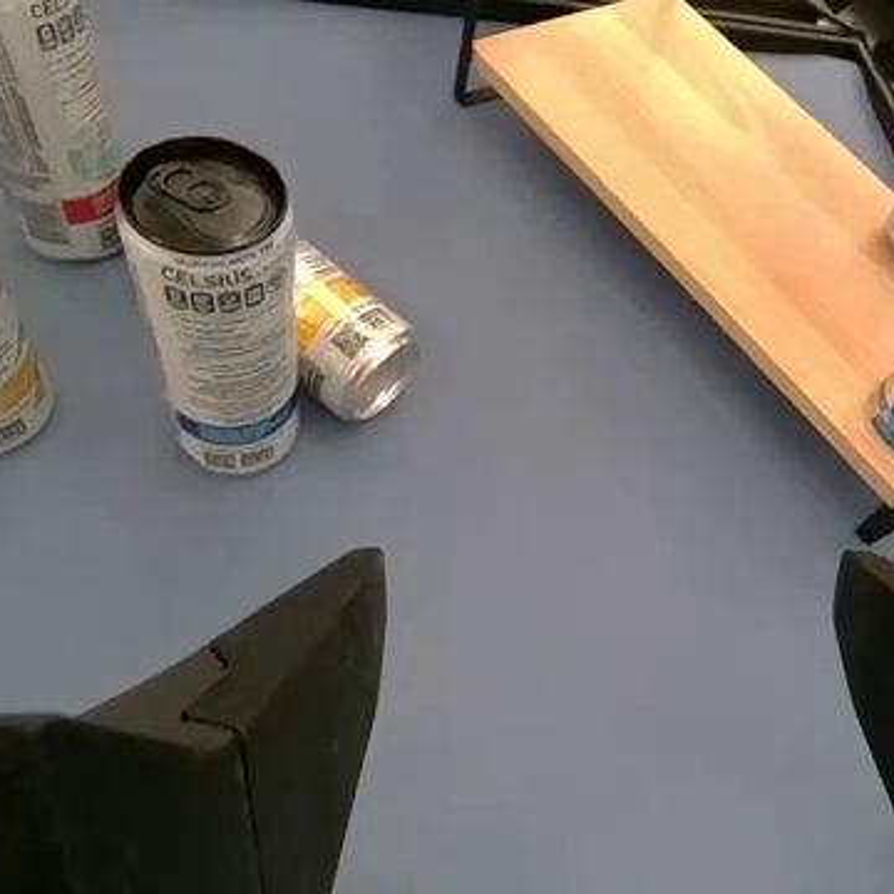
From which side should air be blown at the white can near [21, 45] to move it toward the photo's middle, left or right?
left
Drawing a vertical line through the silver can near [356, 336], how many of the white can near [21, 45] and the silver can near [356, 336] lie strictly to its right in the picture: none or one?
none
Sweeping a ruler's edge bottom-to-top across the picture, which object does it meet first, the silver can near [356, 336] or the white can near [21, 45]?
the silver can
